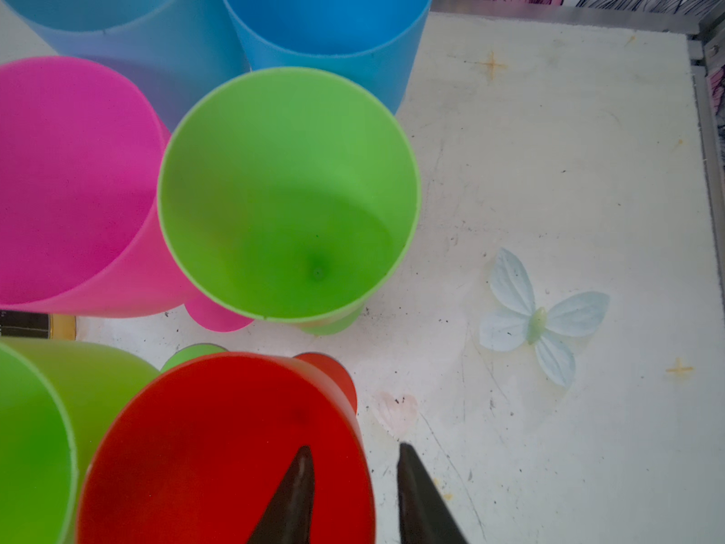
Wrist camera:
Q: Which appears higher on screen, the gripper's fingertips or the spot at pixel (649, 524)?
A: the gripper's fingertips
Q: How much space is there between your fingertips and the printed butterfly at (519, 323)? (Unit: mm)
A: 219 mm
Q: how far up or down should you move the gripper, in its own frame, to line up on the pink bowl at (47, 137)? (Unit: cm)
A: 8.3 cm up
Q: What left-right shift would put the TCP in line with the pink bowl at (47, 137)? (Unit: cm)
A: 12.2 cm left
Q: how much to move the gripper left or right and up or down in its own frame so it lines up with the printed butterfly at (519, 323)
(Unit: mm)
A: 143 mm right, 55 mm down
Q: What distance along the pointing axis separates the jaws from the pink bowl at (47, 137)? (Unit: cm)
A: 7.6 cm
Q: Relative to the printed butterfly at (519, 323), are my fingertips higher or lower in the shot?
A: lower
